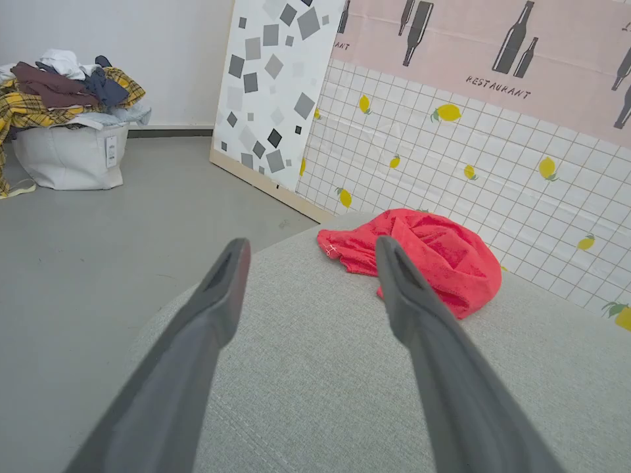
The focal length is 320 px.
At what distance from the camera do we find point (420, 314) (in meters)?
0.08

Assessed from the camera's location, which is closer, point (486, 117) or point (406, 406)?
point (406, 406)

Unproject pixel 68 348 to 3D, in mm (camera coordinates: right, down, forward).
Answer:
(-492, 225, 609)

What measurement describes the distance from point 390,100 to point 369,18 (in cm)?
27.2

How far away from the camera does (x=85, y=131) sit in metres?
0.98

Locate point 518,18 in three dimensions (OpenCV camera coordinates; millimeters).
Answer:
(538, -578, 822)

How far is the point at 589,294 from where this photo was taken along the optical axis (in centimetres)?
91.4

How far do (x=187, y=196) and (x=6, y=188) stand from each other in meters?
0.58

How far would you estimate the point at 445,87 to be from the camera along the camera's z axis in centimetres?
95.8

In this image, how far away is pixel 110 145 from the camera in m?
1.06

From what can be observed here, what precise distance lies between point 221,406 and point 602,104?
1.07 metres

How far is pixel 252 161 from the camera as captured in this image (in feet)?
4.74

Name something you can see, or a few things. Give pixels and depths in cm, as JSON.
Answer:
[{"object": "garment", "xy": [425, 253], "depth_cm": 38.5}, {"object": "white laundry bin", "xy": [68, 155], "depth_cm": 100.1}]

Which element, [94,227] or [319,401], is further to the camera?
[94,227]

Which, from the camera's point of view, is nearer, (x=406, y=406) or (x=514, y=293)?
(x=406, y=406)

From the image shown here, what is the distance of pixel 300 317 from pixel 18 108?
3.503ft

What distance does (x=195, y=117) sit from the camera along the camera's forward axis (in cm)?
185.2

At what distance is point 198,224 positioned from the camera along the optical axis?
43.47 inches
